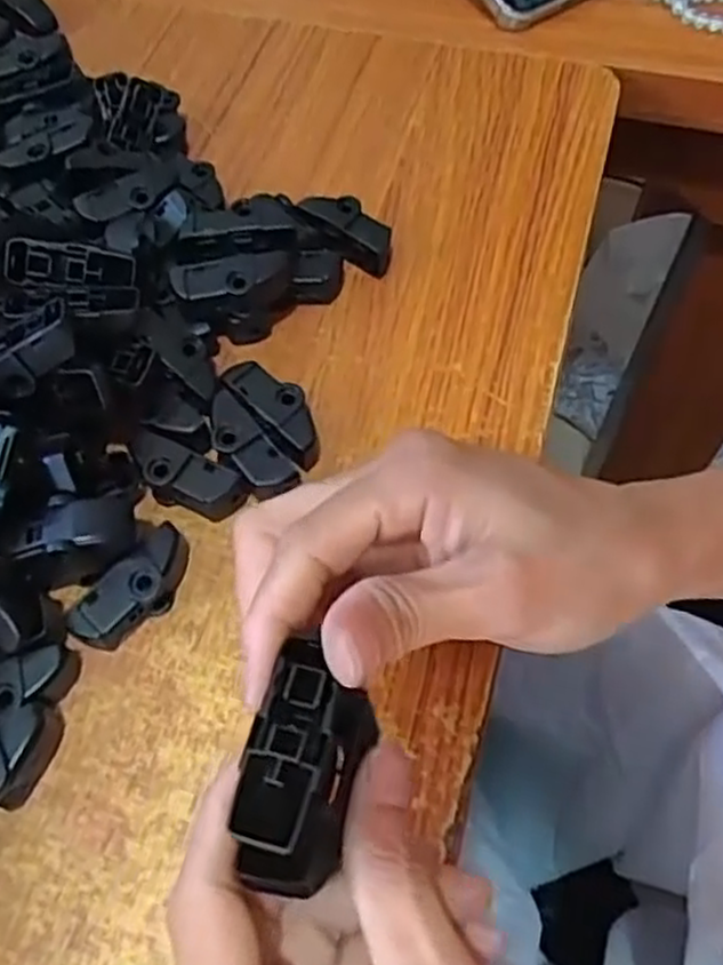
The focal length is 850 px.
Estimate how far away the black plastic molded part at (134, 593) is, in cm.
28.4
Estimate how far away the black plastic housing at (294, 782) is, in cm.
19.5
